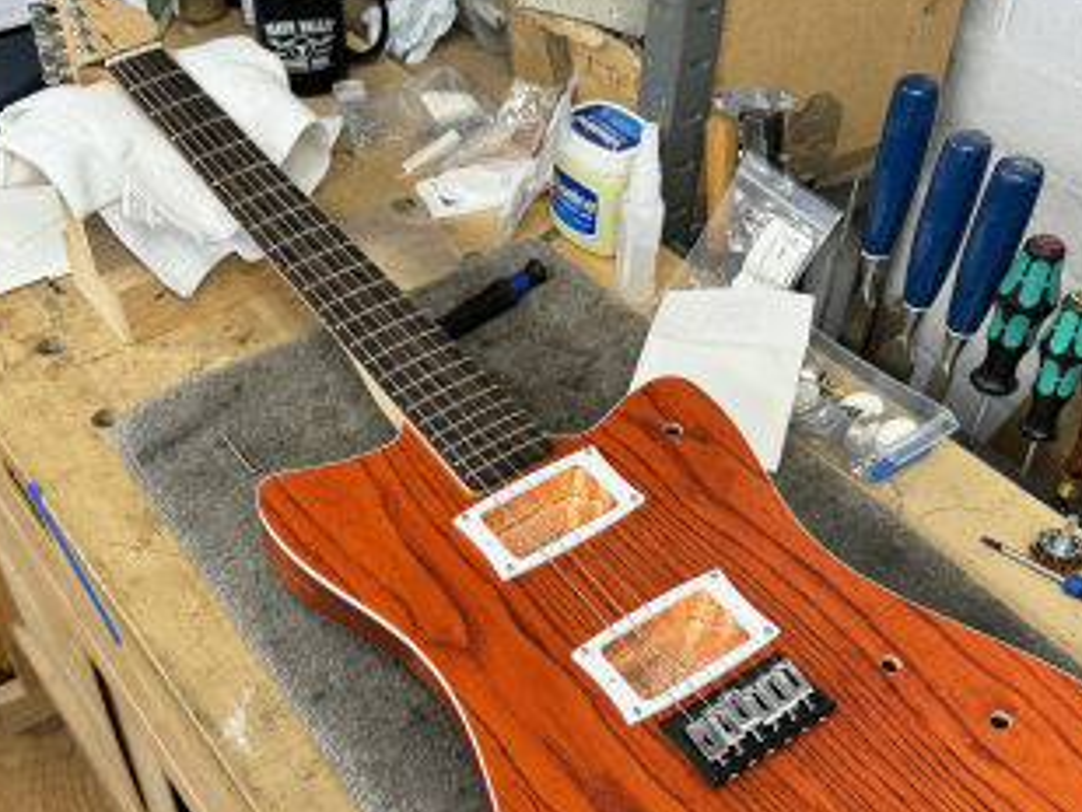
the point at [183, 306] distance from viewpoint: 1.114 m.
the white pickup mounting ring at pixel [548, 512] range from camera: 0.898 m.
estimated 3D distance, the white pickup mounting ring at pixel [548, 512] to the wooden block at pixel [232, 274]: 0.352 m.
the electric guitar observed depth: 0.792 m.
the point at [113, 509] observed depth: 1.001 m.
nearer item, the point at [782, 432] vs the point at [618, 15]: The point at [782, 432].
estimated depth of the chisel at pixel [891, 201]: 1.019 m.
